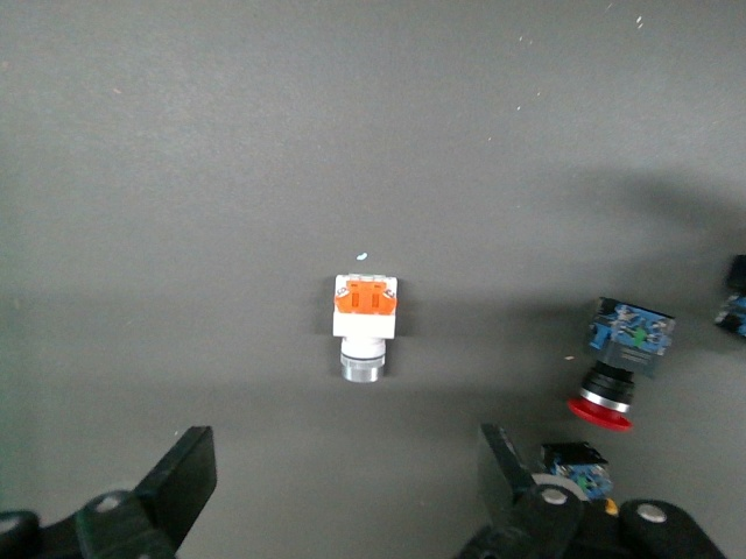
Vertical misalignment, gripper frame, to the orange-faced white button at pixel (x=364, y=326): how much and which way?
It's 2.8 centimeters up.
Distance of the orange-faced white button at pixel (x=364, y=326) from the lens?
26.7 centimeters.
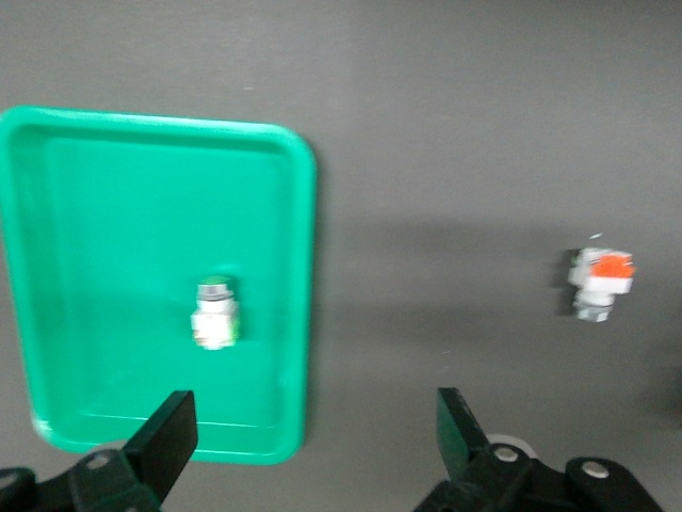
Distance of the white-and-silver green-faced button at pixel (x=214, y=314) from the lens?
36.6 centimeters.
